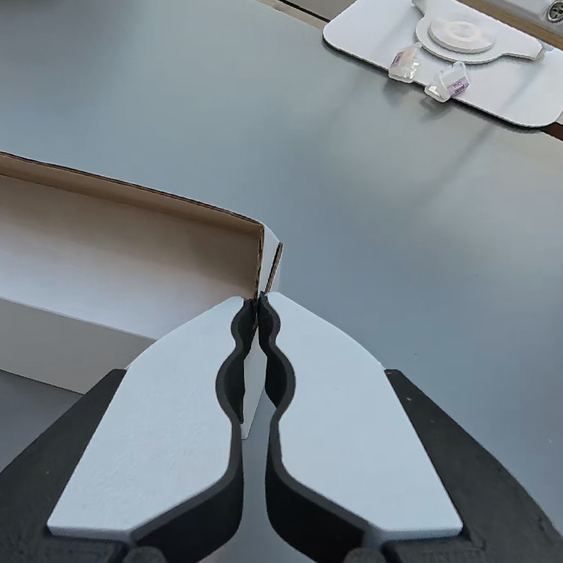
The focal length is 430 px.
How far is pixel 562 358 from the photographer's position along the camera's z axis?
0.869 ft

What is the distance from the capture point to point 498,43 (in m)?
0.440

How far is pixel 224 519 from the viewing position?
0.225 feet

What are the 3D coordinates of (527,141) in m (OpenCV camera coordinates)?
(0.197, -0.109, 0.377)

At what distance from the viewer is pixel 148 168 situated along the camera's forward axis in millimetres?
332

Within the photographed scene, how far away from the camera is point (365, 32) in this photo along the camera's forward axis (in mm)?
448

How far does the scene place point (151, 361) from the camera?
0.310 feet

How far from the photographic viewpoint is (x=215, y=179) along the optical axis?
1.084 ft

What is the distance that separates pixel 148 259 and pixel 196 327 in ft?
0.191

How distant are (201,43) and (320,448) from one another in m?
0.442

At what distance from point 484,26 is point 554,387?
0.363m

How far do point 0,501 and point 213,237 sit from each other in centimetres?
11.3

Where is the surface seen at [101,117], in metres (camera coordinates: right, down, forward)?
(-0.151, -0.132, 0.362)

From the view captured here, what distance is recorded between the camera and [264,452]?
8.63 inches

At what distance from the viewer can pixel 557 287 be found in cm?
29.5

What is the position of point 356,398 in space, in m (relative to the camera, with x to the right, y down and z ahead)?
(0.015, 0.025, 0.087)
